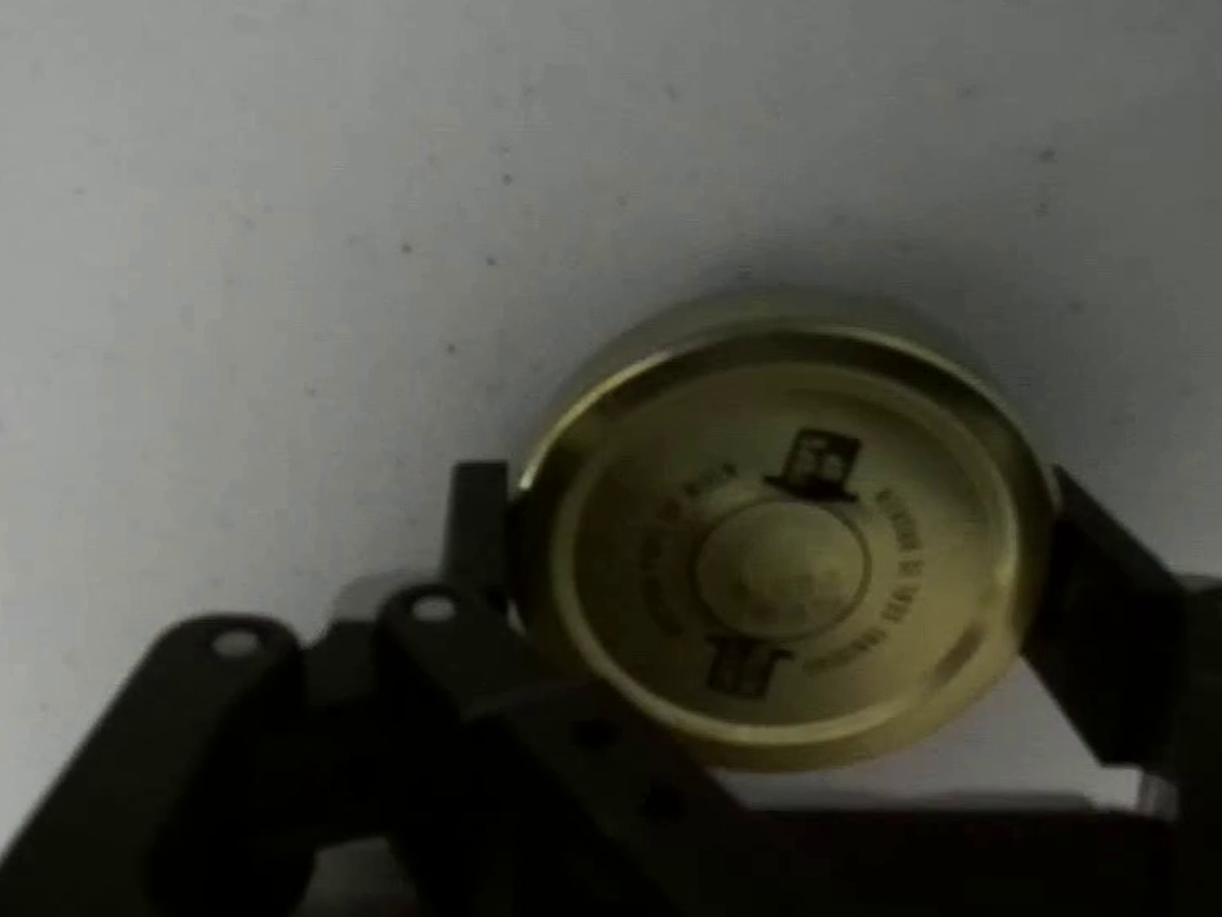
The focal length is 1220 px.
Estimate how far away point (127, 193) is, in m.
0.165
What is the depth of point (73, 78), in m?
0.160
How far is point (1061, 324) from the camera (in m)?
0.159
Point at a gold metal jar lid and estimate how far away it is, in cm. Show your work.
Position in the image: (786, 487)
Edge pixels: (580, 377), (1002, 672)
Span in the image = √((1002 - 580)² + (672 - 377)²) = 515 px
Real span ≈ 6.5 cm
Distance = focal length · real span / span in the image = 1220 · 6.5 / 515 = 15.4 cm
